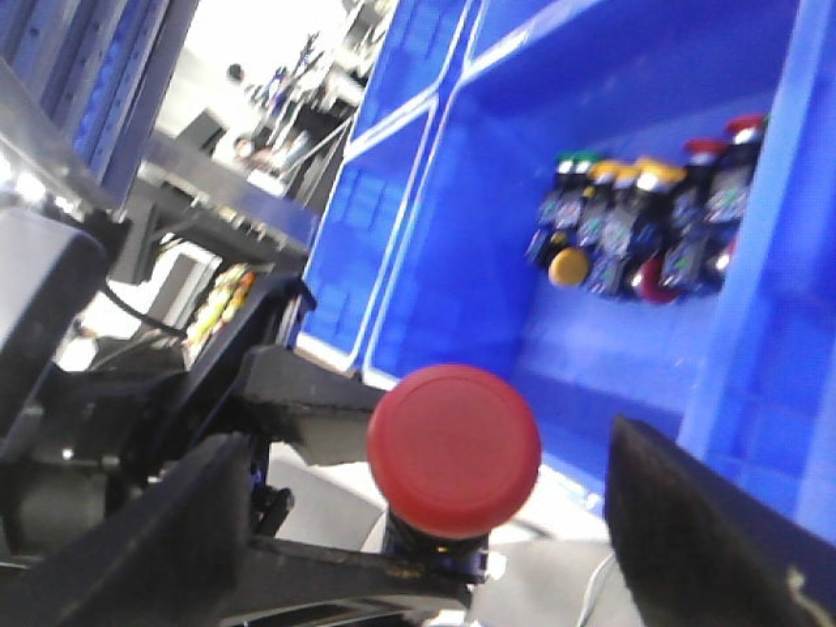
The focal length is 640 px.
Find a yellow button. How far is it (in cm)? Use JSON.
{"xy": [570, 267], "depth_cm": 61.3}
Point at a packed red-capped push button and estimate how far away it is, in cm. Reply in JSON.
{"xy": [453, 438], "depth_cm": 13.1}
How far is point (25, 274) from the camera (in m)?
0.166
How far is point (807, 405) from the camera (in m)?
0.264
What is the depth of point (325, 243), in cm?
104.2
